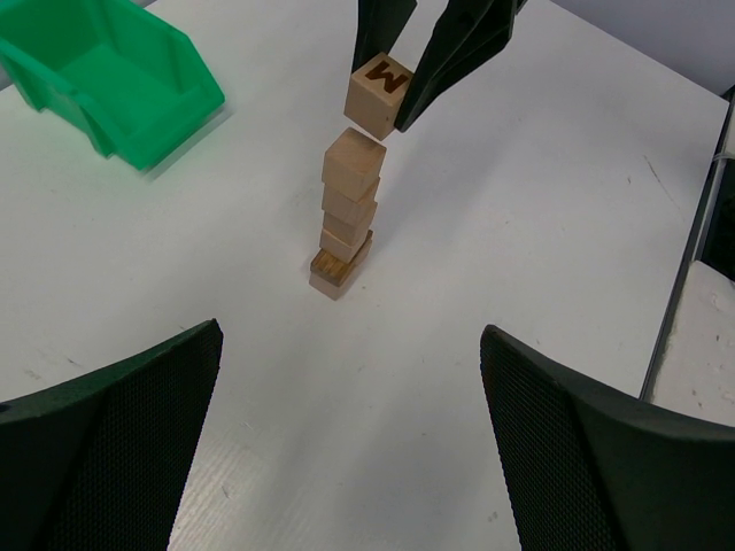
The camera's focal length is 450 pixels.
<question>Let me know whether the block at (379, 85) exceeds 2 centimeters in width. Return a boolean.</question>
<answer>true</answer>
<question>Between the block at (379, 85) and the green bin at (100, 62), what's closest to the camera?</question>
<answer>block</answer>
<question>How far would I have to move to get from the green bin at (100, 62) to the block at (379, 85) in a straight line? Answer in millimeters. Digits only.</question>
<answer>401</answer>
